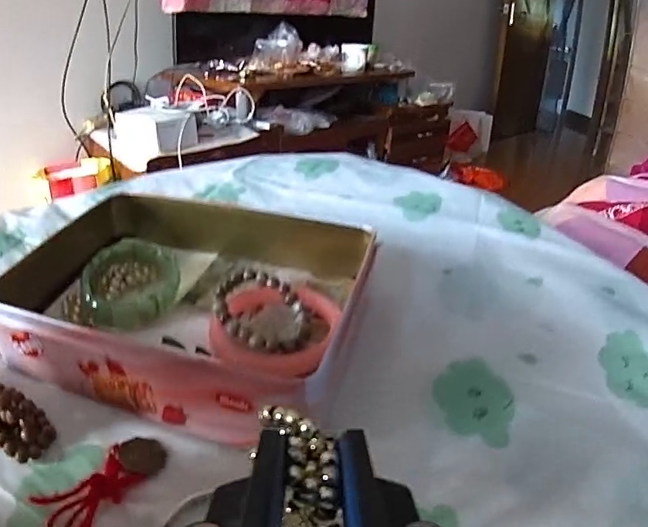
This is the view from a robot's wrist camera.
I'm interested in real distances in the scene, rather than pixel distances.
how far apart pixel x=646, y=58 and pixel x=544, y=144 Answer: I get 1388 mm.
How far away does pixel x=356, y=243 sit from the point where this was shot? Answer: Estimated at 307 mm.
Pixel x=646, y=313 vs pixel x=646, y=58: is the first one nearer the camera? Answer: yes
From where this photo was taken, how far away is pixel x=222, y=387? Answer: Close to 185 mm.
